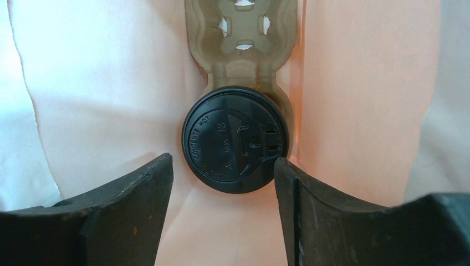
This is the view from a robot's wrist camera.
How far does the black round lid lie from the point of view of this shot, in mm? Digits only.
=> 109
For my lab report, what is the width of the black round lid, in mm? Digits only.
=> 45
